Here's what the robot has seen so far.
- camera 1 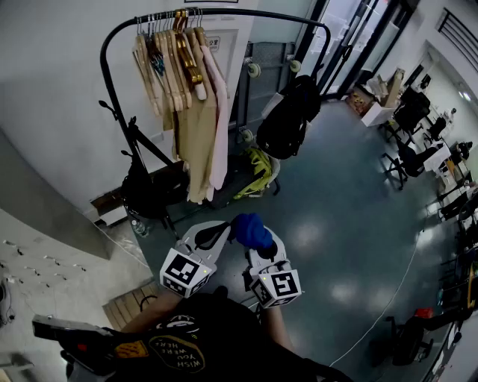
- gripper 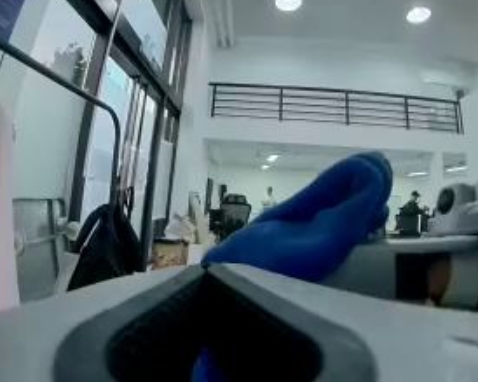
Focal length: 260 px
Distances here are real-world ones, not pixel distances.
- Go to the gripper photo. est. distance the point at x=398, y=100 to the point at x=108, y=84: 5.9 m.
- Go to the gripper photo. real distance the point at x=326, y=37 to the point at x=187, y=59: 3.4 m.
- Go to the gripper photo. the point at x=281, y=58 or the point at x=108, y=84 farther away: The point at x=281, y=58.
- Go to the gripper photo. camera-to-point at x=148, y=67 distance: 2.6 m.
